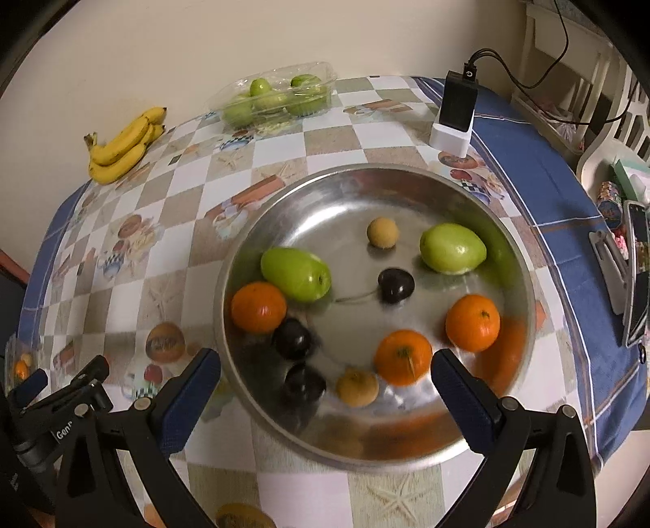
I'd like the distance from the camera to pixel [259, 73].
32.3 cm, roughly.
What's the distance from my viewpoint to pixel [395, 189]?
Close to 21.0 cm.
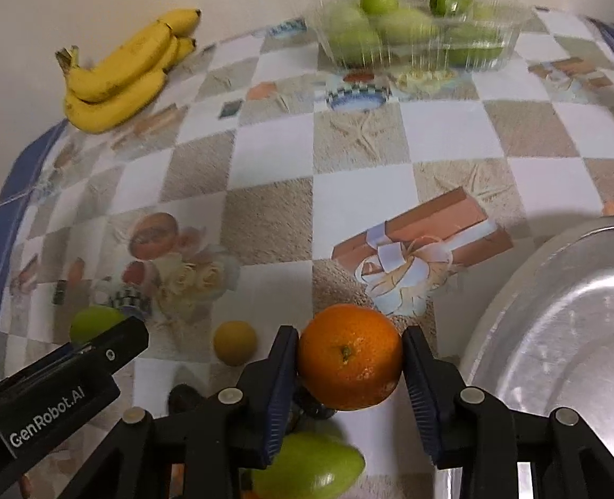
I'd like the distance from the camera to pixel [340, 159].
21.9 cm, roughly.
What's the distance from my viewpoint to pixel [343, 342]?
Close to 10.4 cm.
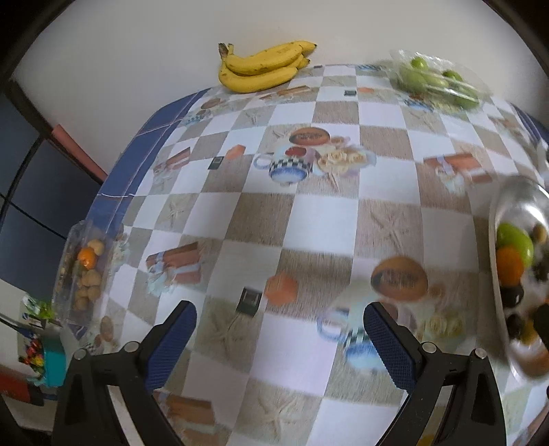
I'd like the distance from the camera to pixel [342, 118].
25.0 cm, roughly.
What's the distance from my viewpoint to pixel [273, 132]?
Close to 27.3 cm.
